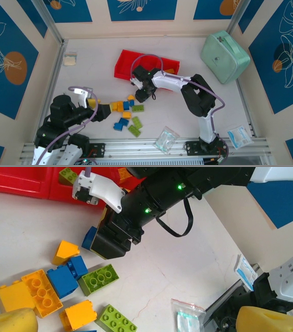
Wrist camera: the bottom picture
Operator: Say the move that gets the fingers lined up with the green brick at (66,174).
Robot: left: 0.141m; up: 0.021m
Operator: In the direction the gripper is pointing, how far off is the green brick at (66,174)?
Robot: approximately 0.361m
